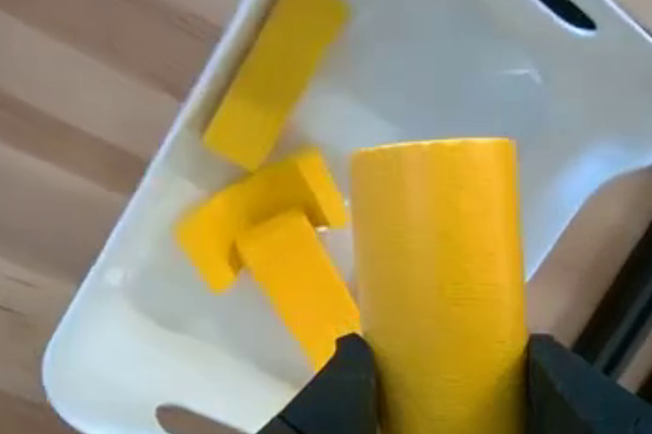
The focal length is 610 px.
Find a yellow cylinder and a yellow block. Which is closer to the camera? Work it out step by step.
Yellow cylinder: at (434, 200), depth: about 8.9 cm
Yellow block: at (310, 13), depth: about 22.3 cm
Comparison: 8.9 < 22.3
Closer: yellow cylinder
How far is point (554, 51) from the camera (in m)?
0.237
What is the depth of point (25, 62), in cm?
22.2
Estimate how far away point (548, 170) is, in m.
0.265
